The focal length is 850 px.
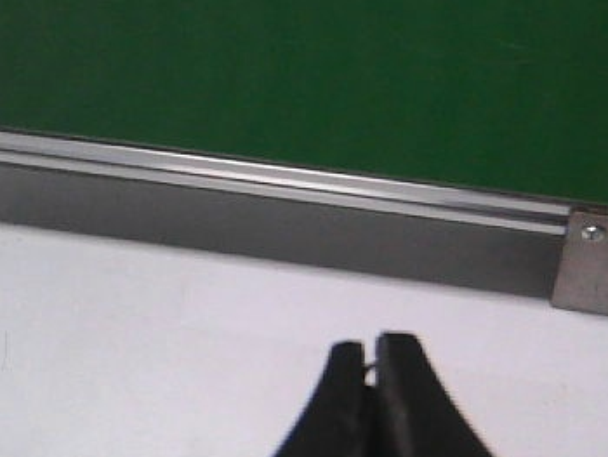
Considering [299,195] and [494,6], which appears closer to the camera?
[299,195]

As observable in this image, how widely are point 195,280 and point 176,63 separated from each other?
0.297 ft

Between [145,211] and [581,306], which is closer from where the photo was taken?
[581,306]

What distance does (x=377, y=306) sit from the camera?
13.57 inches

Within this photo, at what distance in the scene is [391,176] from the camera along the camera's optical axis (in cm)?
29.2

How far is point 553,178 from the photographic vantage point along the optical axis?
0.283 metres

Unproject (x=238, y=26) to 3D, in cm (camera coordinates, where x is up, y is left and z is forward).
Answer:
(8.0, 2.6, 33.8)

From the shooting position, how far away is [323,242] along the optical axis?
0.346 meters

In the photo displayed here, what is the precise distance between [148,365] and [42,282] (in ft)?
0.208

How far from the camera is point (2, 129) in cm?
32.5

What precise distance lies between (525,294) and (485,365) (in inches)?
1.32

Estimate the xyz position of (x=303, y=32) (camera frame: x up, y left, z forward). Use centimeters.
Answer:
(7.7, 0.0, 33.2)

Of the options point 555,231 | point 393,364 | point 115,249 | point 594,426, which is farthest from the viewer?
point 115,249

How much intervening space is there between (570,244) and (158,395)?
165 mm

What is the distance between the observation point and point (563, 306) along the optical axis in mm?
331

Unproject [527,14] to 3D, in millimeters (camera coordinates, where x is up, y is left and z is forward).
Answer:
(83, -87, 323)

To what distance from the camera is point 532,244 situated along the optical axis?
302mm

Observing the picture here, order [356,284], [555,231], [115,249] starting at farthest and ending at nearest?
[115,249] → [356,284] → [555,231]

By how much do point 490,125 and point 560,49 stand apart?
1.79 inches

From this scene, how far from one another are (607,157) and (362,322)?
11.6 centimetres

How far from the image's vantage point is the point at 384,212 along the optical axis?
30.4cm

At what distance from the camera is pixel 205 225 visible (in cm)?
35.2

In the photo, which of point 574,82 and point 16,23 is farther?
point 16,23
